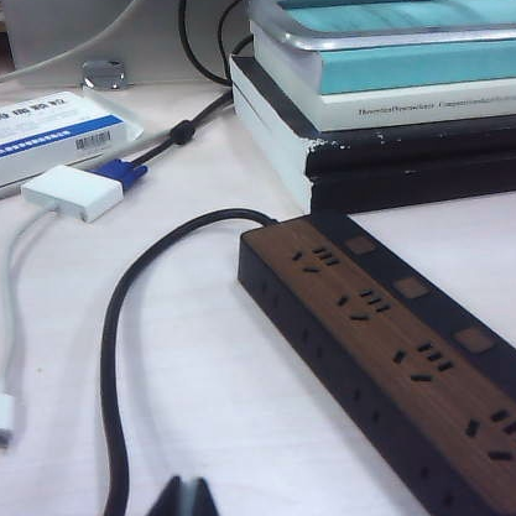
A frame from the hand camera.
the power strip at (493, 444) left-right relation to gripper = right
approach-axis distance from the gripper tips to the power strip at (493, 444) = 0.09 m
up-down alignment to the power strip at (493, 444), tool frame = 0.08 m down
